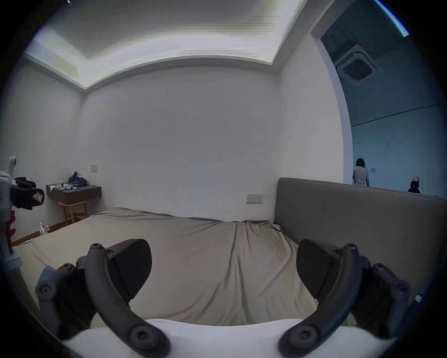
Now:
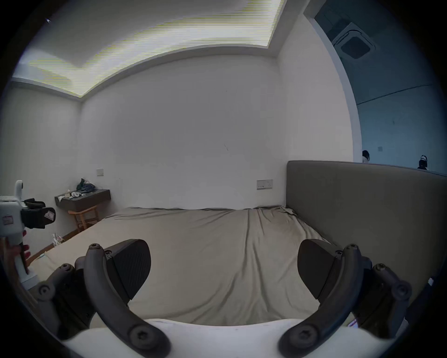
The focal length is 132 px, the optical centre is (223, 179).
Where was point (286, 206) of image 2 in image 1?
[274, 222]
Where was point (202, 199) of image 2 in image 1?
[192, 207]
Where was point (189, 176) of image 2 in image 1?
[181, 183]
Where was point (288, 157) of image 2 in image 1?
[279, 175]
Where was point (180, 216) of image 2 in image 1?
[168, 222]
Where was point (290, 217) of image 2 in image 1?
[277, 233]
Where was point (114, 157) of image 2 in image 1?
[109, 155]
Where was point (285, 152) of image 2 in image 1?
[277, 169]
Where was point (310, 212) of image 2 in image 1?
[297, 230]
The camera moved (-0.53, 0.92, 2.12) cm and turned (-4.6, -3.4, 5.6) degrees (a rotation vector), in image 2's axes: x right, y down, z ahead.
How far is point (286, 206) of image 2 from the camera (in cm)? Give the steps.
Same point in image 1: (274, 222)
Lens distortion: too large to triangulate
Estimated depth: about 132.6 cm
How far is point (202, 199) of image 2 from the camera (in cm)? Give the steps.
Same point in image 1: (192, 207)
Lens distortion: small
With the camera's turn undone = (192, 207) rotated by (4.6, 3.4, -5.6) degrees = (203, 198)
Parallax in x = 203 - 202 = 1 px, too small to triangulate
Estimated depth: about 139.2 cm
